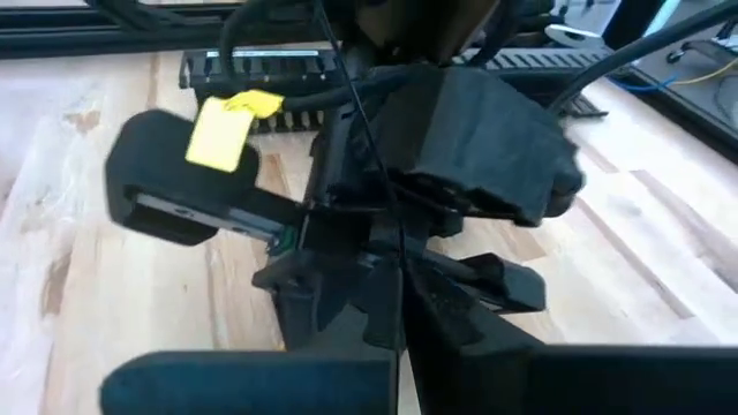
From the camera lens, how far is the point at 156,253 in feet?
0.795

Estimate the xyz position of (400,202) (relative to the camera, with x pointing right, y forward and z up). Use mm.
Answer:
(12, 135, 2)

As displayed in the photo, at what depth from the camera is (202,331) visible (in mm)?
209

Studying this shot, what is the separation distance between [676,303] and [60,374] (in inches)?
14.80

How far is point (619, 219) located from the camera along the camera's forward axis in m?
0.313

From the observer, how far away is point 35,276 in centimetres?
22.1

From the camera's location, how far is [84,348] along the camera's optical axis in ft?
0.641

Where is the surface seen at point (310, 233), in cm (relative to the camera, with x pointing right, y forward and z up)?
(-2.4, 15.4, -1.0)

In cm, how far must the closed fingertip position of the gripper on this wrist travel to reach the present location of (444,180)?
2.9

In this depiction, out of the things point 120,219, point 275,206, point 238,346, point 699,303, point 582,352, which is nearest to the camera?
point 582,352

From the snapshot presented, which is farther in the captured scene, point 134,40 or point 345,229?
point 134,40

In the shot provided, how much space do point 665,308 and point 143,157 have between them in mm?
320

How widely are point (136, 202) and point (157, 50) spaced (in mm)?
382

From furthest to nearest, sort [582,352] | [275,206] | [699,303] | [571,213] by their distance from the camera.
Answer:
[571,213]
[699,303]
[275,206]
[582,352]

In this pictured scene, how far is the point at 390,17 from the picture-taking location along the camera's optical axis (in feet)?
0.438

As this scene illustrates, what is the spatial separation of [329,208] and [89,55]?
0.436 meters

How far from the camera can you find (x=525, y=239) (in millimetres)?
286

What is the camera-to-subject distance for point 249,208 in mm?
145

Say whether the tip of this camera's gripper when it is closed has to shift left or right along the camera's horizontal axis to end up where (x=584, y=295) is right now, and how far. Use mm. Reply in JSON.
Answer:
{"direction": "right", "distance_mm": 137}

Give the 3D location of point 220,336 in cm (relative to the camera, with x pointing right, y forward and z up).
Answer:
(-8.3, 20.8, -7.2)

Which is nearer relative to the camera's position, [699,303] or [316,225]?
[316,225]

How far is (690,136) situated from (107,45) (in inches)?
26.62

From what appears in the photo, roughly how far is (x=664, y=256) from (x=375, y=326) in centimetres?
32.0

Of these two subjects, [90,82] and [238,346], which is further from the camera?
[90,82]

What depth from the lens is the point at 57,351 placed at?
7.60 inches

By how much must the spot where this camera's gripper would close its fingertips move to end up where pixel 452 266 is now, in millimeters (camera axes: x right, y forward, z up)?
(26, 51, -7)

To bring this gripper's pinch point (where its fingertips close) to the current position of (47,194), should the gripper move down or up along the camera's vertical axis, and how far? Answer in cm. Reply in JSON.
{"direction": "up", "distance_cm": 2.9}
